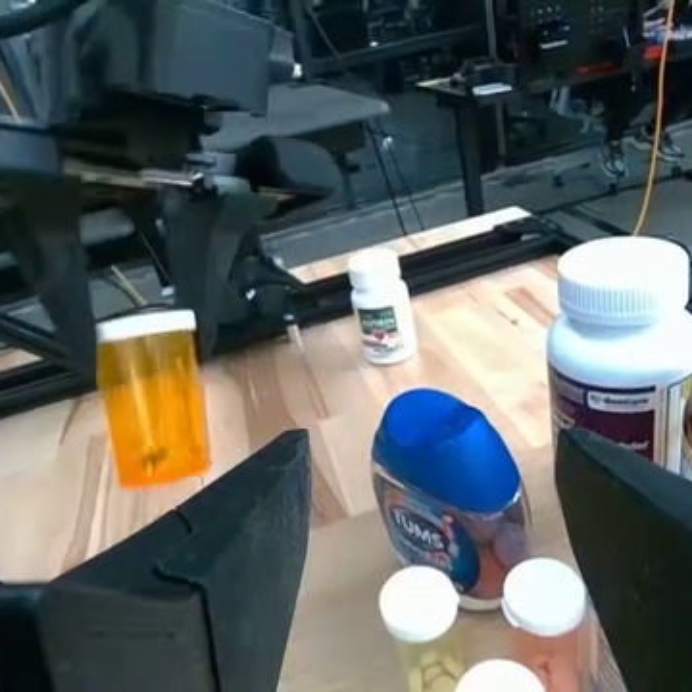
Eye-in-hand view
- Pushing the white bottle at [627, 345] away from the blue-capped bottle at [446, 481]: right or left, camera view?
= right
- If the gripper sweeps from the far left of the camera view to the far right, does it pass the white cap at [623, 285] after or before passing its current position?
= after
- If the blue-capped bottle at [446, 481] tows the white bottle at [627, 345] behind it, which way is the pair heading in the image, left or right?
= left
